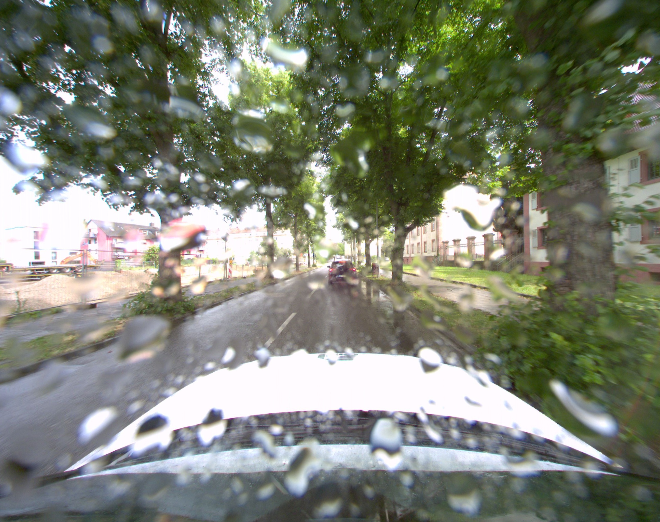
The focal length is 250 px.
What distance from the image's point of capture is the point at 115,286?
35.1 meters

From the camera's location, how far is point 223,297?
11.0m

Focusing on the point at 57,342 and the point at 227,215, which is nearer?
the point at 57,342

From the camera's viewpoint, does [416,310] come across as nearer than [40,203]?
Yes

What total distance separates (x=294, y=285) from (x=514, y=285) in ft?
47.9

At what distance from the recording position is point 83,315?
7663 millimetres

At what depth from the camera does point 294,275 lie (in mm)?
27827

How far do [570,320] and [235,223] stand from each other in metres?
21.3

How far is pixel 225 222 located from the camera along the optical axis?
20.5 meters

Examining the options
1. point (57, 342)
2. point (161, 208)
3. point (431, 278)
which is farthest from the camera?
point (431, 278)

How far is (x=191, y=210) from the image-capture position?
319 inches

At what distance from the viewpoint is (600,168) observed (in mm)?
2929

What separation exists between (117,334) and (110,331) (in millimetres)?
327

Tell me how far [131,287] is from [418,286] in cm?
4252

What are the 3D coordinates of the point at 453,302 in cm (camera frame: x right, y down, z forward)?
(392, 139, 814)

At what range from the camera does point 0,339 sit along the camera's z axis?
5.30 metres

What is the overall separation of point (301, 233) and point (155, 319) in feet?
121

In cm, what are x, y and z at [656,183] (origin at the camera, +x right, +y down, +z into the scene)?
(1543, -359, 1184)

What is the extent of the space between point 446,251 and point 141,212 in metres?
35.7

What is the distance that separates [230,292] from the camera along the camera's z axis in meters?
12.9

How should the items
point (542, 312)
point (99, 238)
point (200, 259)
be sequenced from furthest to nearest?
point (99, 238)
point (200, 259)
point (542, 312)

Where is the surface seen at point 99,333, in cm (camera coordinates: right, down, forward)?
(-523, 161, 549)

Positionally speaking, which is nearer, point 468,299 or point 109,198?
point 109,198
